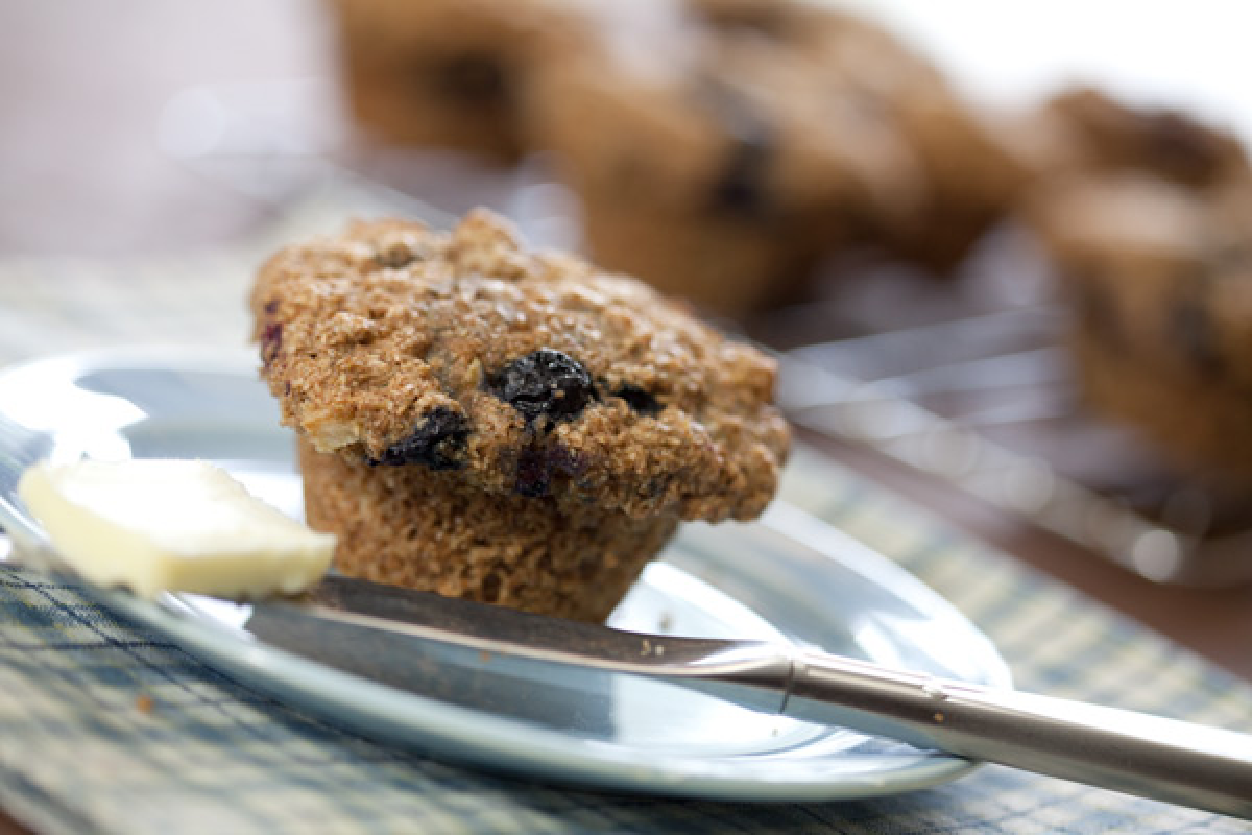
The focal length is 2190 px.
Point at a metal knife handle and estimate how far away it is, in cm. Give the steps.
Location: (1033, 733)
Endpoints: (791, 683), (1250, 779)
Size in the image = √((1250 - 791)² + (779 - 683)²) = 469 px
Physical size ≈ 6.5 cm
Distance = focal length · physical size / size in the image = 2190 · 6.5 / 469 = 30.4 cm
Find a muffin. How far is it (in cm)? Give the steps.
Location: (503, 412)
Endpoints: (257, 337), (775, 487)
Size in the image = √((775 - 257)² + (487 - 337)²) = 539 px
Physical size ≈ 8.0 cm
Distance = focal length · physical size / size in the image = 2190 · 8.0 / 539 = 32.5 cm
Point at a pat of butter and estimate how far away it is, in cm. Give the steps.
Location: (172, 531)
Endpoints: (17, 489), (326, 564)
Size in the image = √((326 - 17)² + (564 - 489)²) = 318 px
Physical size ≈ 4.1 cm
Distance = focal length · physical size / size in the image = 2190 · 4.1 / 318 = 28.2 cm
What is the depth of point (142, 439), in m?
0.344
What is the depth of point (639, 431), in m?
0.315
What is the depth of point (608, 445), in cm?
31.0
